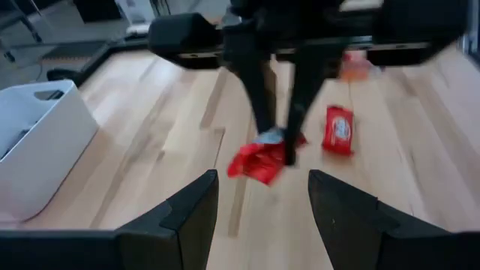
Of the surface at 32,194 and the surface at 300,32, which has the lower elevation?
the surface at 32,194
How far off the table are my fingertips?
approximately 14.5 cm
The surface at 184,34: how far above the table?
approximately 17.7 cm
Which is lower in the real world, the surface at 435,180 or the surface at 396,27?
the surface at 435,180
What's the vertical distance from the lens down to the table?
approximately 23.7 cm
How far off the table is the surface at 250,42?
approximately 17.0 cm
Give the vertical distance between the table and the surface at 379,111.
approximately 0.0 cm
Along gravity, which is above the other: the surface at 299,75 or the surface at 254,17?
the surface at 254,17
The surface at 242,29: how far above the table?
approximately 17.6 cm
